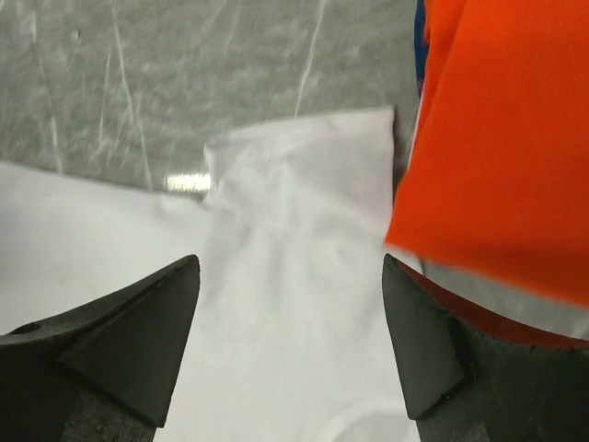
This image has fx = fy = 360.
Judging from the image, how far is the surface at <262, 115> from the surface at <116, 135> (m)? 0.155 m.
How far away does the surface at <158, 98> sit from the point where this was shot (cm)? 33.9 cm.
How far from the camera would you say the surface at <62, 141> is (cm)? 37.4 cm.
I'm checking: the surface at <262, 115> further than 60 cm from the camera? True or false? False.
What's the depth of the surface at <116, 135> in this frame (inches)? 14.0 in.
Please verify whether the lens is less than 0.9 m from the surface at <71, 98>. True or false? True.
